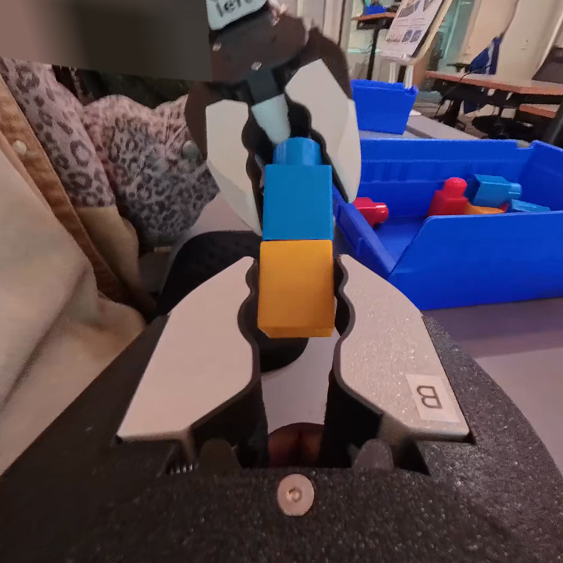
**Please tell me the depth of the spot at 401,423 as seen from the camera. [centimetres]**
about 6.3 cm

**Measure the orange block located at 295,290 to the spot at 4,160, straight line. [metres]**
about 0.183 m

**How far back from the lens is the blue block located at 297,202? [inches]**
about 5.5 in

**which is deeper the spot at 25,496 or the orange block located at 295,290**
the orange block located at 295,290

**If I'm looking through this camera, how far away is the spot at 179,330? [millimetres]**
about 89 mm

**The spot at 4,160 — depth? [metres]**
about 0.183 m

